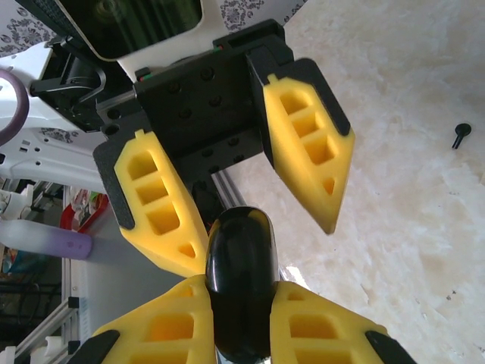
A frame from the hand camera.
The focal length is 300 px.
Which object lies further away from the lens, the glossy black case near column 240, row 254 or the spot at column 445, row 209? spot at column 445, row 209
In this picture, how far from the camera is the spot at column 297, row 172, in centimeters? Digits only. 12.0
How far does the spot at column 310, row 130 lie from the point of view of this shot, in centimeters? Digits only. 12.3
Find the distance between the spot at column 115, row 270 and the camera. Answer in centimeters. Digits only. 70.8
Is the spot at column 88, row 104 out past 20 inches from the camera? No.
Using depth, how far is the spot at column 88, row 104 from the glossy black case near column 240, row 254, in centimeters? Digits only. 21.1
